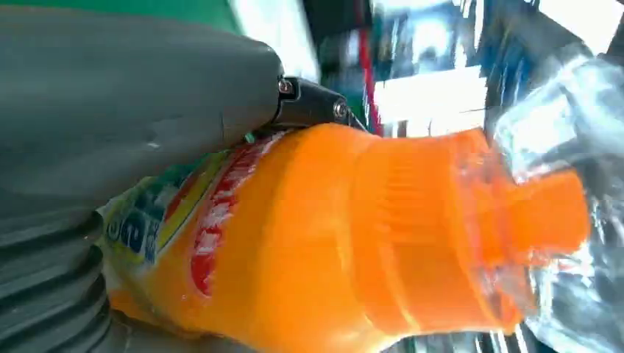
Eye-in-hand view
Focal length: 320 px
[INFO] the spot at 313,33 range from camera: 167 centimeters
